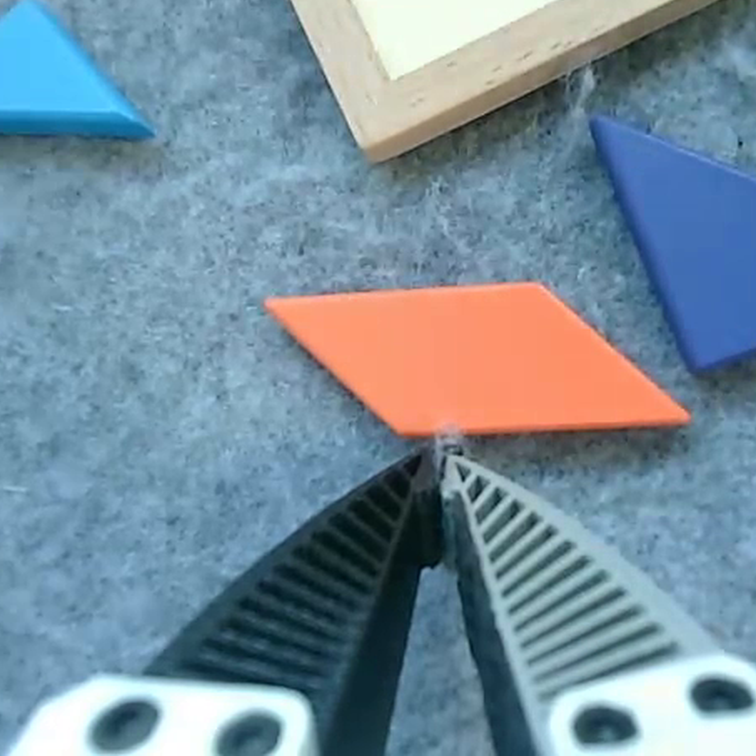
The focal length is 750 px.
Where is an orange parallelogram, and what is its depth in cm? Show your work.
Location: (476, 356)
Opposite edges: (474, 285), (480, 434)
Apparent size = sqrt((480 - 474)^2 + (434 - 285)^2) = 149 px
Actual size: about 2.5 cm
Depth = focal length * actual size / apparent size = 750 * 2.5 / 149 = 12.6 cm
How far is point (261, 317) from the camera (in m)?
0.14
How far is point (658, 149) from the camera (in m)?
0.13
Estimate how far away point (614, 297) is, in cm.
13.3
